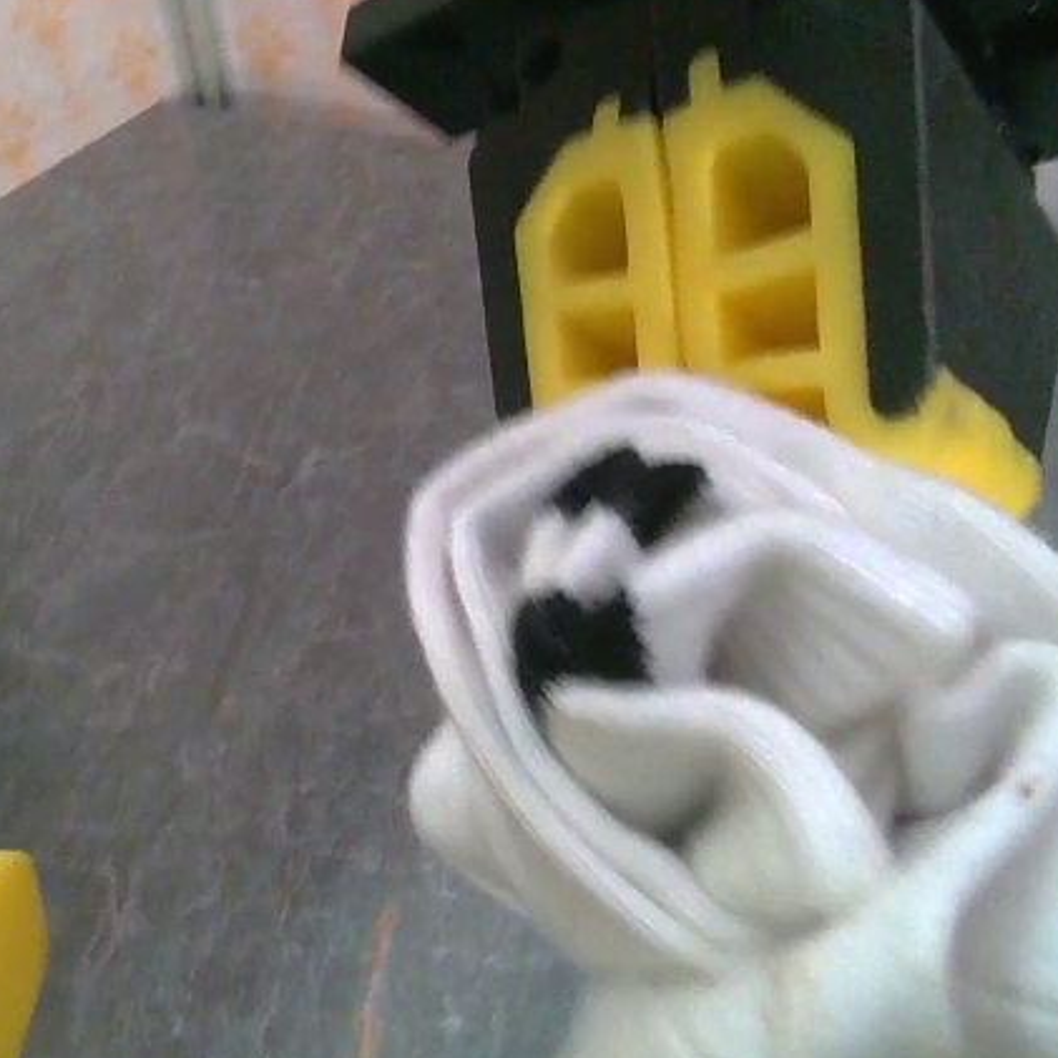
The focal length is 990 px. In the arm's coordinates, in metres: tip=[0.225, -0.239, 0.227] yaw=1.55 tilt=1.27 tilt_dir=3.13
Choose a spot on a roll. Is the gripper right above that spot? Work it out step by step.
Roll: pixel (777, 730)
Spot straight below the gripper: (452, 895)
Gap right in the image: about 0.023 m
Gap up in the image: about -0.006 m, ignoring height (the point only appears above the landing spot because of the viewpoint)
Image right, in the arm's axes = (cos(yaw), sin(yaw)) = (cos(1.55), sin(1.55)) = (0.021, 1.000)
Image up, in the arm's axes = (-sin(yaw), cos(yaw)) = (-1.000, 0.021)
Move = gap right * image right + gap up * image up = 0.023 * (0.021, 1.000) + (-0.006) * (-1.000, 0.021) = (0.006, 0.023) m
New position = tip + move = (0.225, -0.239) + (0.006, 0.023) = (0.231, -0.216) m
Length of the move = sqrt(0.006^2 + 0.023^2) = 0.024 m
Lined up (within 0.02 m)? 0.024 >= 0.02, so no
